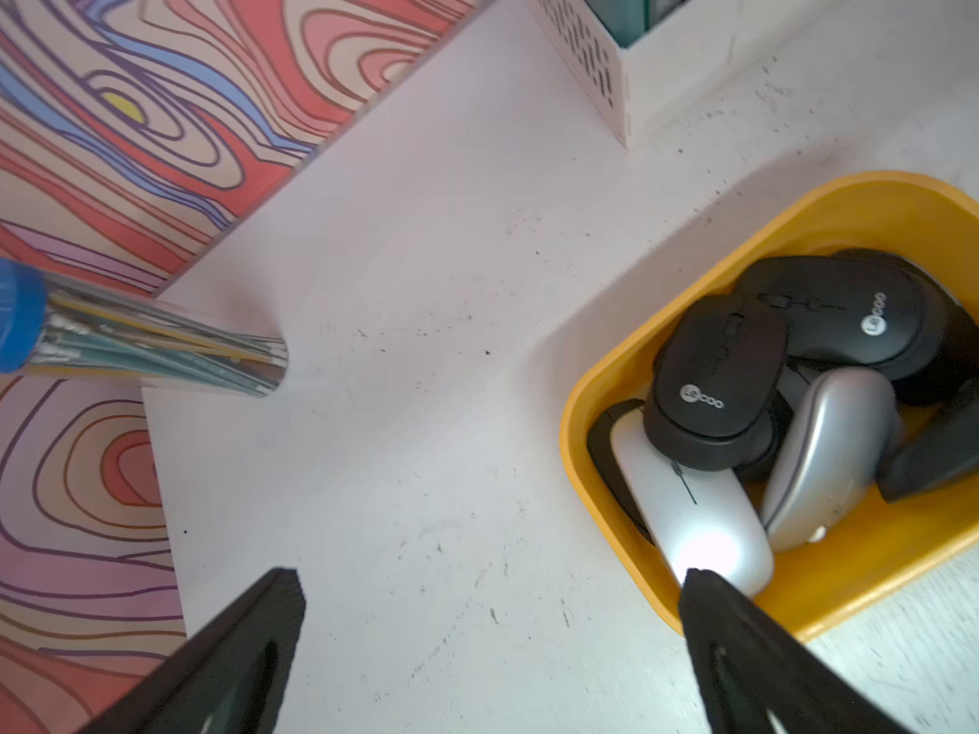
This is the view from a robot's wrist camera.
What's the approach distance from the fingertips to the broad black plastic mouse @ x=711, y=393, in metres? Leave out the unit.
0.127

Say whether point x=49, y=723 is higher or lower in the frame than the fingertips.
lower

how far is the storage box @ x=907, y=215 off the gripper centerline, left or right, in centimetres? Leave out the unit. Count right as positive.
+24.1

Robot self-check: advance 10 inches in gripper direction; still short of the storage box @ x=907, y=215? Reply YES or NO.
NO

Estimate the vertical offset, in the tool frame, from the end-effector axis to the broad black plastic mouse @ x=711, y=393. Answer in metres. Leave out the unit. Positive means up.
-0.026

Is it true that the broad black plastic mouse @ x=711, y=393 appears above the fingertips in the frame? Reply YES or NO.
YES

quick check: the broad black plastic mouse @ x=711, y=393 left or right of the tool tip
right

